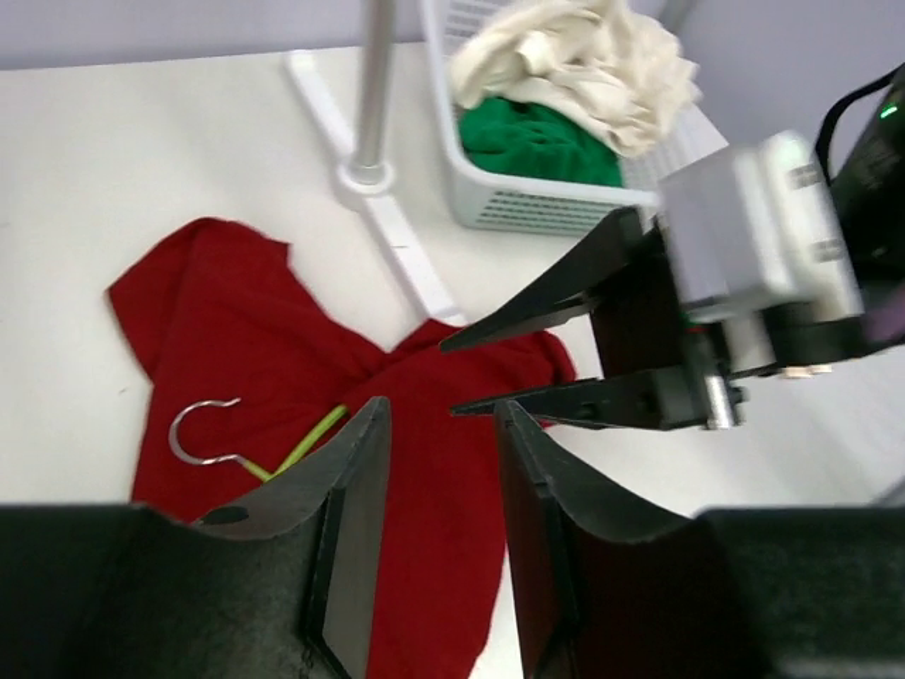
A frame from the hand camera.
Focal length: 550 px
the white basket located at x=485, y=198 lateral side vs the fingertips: right
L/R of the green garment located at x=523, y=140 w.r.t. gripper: right
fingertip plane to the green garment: 37.7 centimeters
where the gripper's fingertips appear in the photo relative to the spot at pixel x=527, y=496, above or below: above
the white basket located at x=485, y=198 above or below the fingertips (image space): above
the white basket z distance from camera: 50.1 centimeters
